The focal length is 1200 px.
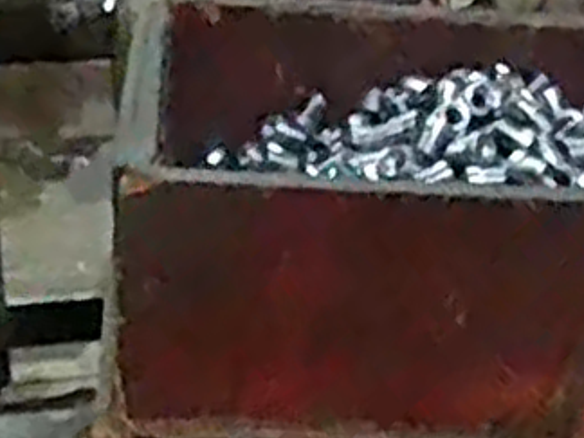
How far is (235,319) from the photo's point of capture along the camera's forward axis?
596 mm

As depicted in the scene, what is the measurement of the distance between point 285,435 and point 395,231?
0.456 feet

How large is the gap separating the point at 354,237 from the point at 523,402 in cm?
14.3

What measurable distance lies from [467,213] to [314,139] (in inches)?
8.41

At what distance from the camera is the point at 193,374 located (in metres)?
0.613

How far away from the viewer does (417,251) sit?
58.0 centimetres

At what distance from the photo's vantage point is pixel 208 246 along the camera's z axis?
22.44 inches

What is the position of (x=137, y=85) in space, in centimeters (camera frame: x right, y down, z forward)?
(-8.1, -7.0, 63.4)

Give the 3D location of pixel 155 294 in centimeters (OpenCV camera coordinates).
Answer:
(-6.6, 3.7, 58.4)

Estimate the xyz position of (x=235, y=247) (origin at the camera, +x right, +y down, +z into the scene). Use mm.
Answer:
(-27, 14, 571)

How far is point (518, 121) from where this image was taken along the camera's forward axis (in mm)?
717

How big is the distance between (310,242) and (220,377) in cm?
9.5

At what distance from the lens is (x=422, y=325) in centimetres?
60.2

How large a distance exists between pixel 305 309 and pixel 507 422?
0.134 meters

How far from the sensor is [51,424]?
88.7cm

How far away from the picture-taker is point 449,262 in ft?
1.921

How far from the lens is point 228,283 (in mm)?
583

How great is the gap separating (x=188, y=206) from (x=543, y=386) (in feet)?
0.707
